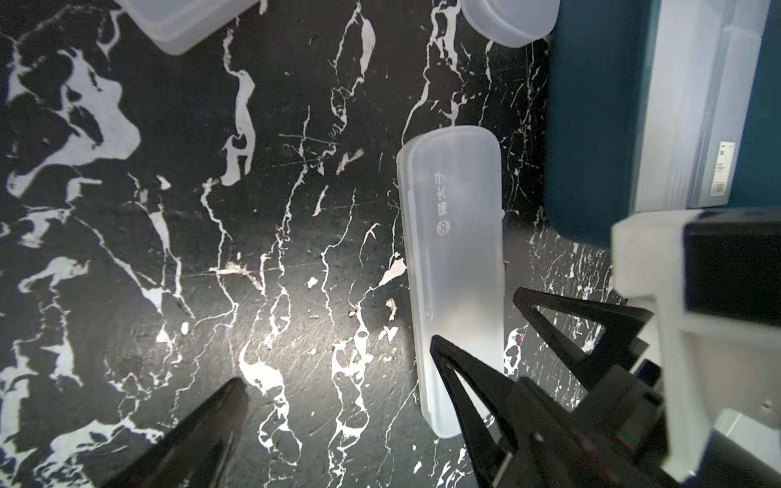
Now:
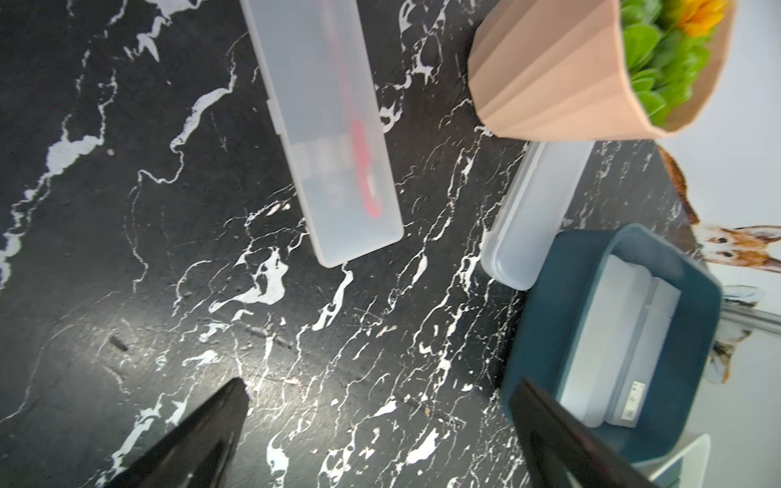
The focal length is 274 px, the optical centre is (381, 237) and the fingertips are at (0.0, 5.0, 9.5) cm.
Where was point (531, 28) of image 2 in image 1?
out of view
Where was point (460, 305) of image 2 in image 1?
[452, 95]
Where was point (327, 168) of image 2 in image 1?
out of view
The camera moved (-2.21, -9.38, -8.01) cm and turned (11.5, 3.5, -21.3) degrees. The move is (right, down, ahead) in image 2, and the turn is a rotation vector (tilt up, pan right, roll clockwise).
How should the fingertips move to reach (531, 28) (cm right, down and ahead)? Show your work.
In image 1: out of view, so can't triangulate
Depth ≈ 17.0 cm
Right of the camera ≈ 9.3 cm
Down from the camera ≈ -12.2 cm
Offset = (right, down, depth) − fingertips = (9.3, -12.2, 17.0) − (0.0, 5.0, 9.5) = (9.3, -17.2, 7.5) cm
Between the fingers? no
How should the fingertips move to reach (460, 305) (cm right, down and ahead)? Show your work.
In image 1: (452, 95)
Lens distortion: small, but non-square pixels can throw off triangulation
Depth ≈ 27.6 cm
Right of the camera ≈ 7.9 cm
Down from the camera ≈ 6.4 cm
Offset = (right, down, depth) − fingertips = (7.9, 6.4, 27.6) − (0.0, 5.0, 9.5) = (7.9, 1.4, 18.1) cm
Between the fingers? no
